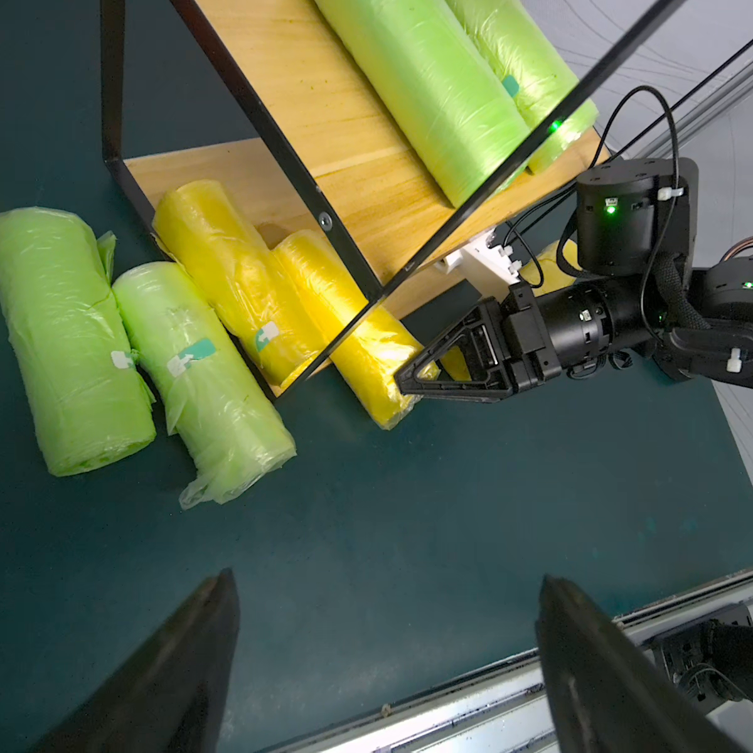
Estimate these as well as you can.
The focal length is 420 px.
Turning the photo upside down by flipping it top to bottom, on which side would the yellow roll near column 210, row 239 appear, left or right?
Left

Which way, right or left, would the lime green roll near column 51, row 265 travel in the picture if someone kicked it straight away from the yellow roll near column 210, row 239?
Left

